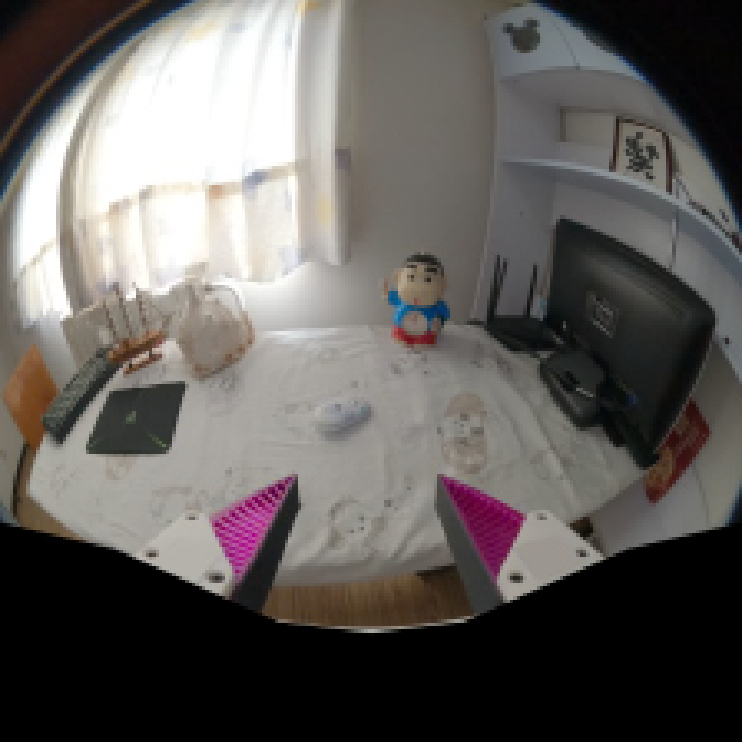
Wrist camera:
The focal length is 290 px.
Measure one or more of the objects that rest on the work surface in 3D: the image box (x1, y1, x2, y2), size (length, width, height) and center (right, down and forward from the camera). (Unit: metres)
- white computer mouse: [315, 398, 371, 434], [0.100, 0.057, 0.022], [-0.048, 0.078, 0.506] m

